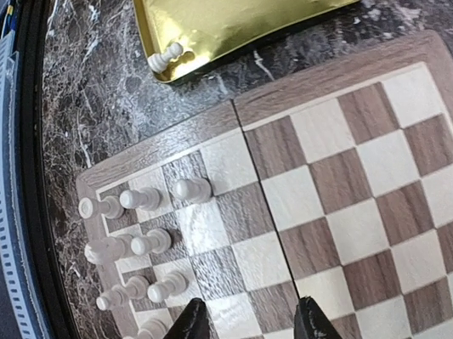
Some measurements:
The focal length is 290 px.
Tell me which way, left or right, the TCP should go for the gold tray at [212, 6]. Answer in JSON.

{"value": "left"}

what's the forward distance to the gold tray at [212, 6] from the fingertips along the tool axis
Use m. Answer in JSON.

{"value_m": 0.186}

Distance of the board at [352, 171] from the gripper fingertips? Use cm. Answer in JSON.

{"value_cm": 9.7}

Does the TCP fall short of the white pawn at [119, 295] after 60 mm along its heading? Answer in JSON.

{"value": false}

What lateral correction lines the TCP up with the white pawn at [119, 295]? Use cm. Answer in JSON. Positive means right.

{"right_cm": -8.1}

